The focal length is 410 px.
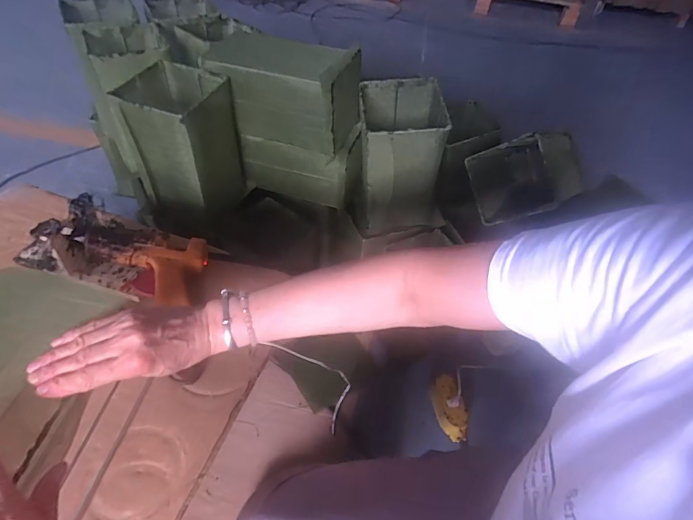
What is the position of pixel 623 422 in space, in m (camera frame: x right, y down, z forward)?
(0.159, 0.093, 0.238)

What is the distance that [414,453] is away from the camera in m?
0.819

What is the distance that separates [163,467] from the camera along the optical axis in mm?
449

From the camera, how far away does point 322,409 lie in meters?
0.836

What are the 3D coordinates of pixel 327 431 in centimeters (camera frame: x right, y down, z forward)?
(-3.8, 33.4, 81.0)

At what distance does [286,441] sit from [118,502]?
1.301 ft

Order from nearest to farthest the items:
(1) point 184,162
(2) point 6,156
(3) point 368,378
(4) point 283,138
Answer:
(1) point 184,162 < (4) point 283,138 < (3) point 368,378 < (2) point 6,156

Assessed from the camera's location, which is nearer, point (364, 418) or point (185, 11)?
point (364, 418)

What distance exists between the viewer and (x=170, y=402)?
1.614 feet

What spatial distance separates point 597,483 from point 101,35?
1.019 m

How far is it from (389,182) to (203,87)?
0.371m

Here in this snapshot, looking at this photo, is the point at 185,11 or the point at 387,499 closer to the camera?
the point at 387,499

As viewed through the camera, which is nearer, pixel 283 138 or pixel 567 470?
pixel 567 470

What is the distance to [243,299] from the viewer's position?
42.5 centimetres

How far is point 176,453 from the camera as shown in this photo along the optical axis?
45.9cm

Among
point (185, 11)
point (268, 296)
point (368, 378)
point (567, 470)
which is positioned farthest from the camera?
point (185, 11)

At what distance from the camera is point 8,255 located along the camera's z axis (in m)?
0.611

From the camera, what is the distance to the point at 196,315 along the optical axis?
0.418m

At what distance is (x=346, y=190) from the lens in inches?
34.83

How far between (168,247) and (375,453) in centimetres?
54.7

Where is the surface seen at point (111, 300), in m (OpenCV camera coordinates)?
(-0.237, 0.041, 0.419)

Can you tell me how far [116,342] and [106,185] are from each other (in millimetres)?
1015

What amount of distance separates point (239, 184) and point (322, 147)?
0.609 feet
